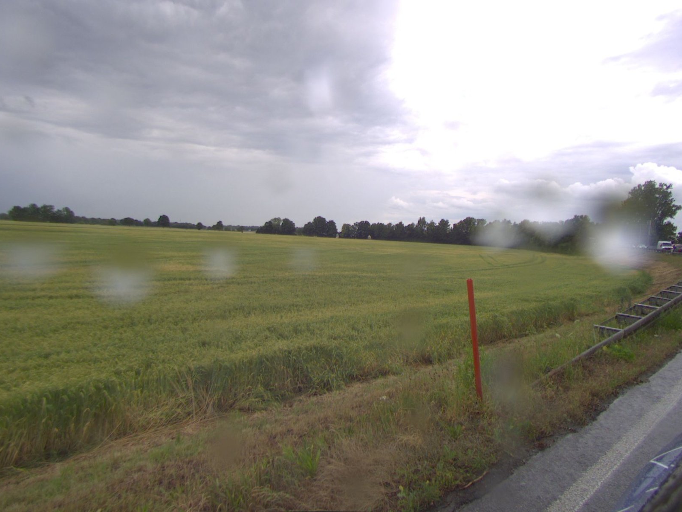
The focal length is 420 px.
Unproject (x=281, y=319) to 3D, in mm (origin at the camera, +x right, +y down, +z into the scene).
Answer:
(-1581, 1605, 11114)

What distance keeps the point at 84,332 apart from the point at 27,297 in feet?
20.9

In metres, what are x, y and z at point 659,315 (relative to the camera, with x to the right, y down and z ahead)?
(5.88, 1.07, 8.10)

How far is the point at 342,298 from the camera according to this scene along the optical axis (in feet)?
51.2

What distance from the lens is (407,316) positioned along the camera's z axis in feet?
39.4

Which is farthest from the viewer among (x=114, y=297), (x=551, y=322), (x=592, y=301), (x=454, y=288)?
(x=454, y=288)

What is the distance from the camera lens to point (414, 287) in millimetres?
20663

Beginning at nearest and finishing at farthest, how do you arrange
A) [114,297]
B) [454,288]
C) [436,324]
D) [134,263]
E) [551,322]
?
[436,324], [114,297], [551,322], [454,288], [134,263]

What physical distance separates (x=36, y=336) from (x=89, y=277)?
35.3ft

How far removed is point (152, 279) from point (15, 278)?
5.15 m

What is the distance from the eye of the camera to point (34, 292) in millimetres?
13567

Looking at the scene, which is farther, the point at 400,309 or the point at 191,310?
the point at 400,309

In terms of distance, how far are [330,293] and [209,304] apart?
5566 mm

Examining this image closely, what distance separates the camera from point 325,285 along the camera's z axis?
20.0m

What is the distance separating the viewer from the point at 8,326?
28.4 feet

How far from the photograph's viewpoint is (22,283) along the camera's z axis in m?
15.0

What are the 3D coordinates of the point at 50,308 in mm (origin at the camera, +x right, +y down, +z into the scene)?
(-7704, 1350, 10930)

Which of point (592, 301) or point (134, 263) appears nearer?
point (592, 301)

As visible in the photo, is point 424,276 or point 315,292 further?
point 424,276

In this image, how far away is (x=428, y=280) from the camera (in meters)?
24.8

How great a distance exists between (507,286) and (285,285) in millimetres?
12872

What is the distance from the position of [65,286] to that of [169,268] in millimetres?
9171

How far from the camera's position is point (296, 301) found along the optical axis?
1452 cm
